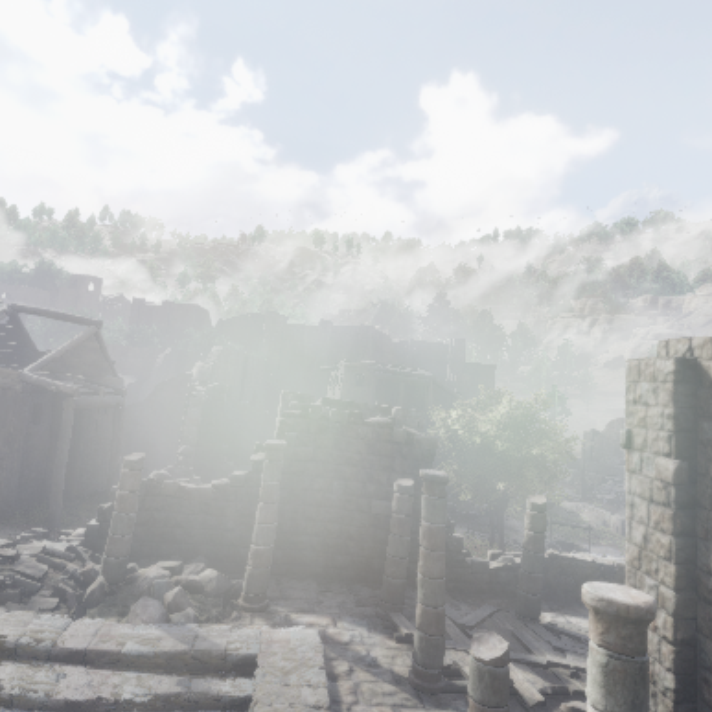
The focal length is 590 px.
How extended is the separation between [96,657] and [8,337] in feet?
83.0

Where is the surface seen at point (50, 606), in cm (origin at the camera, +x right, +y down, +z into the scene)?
(-684, 550, 1405)

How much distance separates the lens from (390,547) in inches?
621

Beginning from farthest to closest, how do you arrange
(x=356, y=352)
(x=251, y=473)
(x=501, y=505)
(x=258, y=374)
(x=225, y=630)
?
(x=356, y=352)
(x=258, y=374)
(x=501, y=505)
(x=251, y=473)
(x=225, y=630)

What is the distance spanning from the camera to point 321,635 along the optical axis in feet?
46.3

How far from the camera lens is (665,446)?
895cm

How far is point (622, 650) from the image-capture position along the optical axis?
18.0ft

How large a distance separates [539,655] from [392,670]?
3.45 metres

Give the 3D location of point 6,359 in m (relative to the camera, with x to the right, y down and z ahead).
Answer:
(-19.86, 0.07, 33.86)

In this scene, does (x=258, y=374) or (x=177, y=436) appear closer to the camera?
(x=177, y=436)

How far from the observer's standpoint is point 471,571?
1866 cm

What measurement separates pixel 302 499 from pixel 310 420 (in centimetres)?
229

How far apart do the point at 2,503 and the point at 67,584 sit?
11.7 meters

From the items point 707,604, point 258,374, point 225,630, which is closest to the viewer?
point 707,604

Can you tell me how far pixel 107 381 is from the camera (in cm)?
3196

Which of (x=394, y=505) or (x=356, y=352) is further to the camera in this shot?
(x=356, y=352)

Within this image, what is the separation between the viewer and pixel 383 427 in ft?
60.8

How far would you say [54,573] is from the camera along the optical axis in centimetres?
1510

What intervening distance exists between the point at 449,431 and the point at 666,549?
72.7ft

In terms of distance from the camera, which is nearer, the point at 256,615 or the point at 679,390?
the point at 679,390

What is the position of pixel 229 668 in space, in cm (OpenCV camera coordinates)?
(-243, 591, 1218)

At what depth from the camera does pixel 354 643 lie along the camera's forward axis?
14.0 meters

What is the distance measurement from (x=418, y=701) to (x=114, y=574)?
767 centimetres
